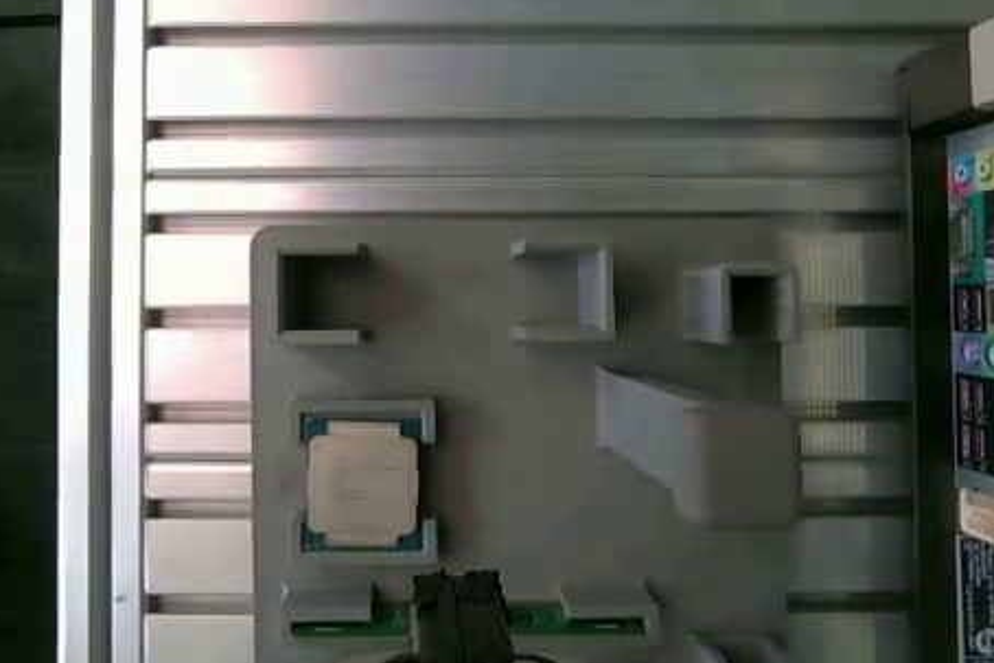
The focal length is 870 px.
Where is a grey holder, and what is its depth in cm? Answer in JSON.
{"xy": [725, 462], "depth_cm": 21.7}
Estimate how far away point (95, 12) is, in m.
0.369
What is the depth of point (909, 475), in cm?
35.0
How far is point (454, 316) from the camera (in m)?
0.358
